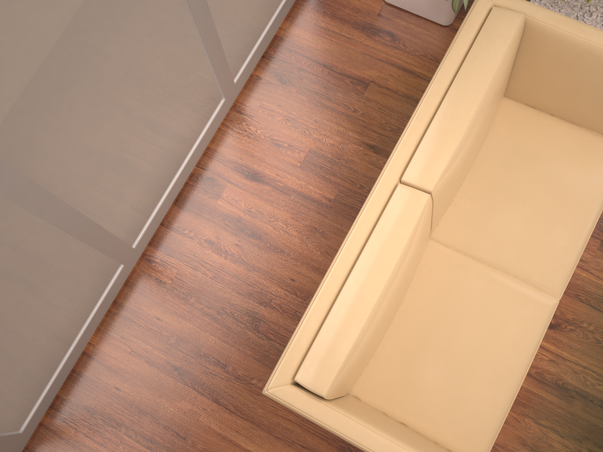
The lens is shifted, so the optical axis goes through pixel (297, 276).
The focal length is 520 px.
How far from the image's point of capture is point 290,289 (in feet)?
8.66

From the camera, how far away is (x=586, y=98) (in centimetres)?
214

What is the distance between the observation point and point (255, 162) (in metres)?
2.80

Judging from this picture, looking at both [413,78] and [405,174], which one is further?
[413,78]

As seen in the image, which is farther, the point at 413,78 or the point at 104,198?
the point at 413,78

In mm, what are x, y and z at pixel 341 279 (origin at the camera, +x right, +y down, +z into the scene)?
(152, 12, 1818)

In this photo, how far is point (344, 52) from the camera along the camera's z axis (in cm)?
289

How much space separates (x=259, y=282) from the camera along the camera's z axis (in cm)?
266

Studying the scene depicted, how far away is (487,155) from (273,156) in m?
1.10

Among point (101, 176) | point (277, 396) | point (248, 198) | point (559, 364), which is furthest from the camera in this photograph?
point (248, 198)

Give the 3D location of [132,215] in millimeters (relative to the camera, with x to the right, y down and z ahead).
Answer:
(-780, -289, 2451)

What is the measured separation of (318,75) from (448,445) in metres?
2.02

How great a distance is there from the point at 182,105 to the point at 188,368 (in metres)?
1.26

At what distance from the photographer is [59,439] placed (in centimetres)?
257

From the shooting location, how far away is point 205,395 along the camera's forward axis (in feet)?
8.41

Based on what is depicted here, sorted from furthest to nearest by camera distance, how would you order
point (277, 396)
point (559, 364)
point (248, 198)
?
point (248, 198)
point (559, 364)
point (277, 396)

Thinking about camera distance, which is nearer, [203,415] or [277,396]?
[277,396]

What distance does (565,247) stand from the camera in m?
2.16

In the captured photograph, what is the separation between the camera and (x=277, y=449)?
8.15ft

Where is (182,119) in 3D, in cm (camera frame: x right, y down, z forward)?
(-54, -74, 245)

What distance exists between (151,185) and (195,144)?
1.21ft

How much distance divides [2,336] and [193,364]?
884mm

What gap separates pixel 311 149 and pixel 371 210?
104cm
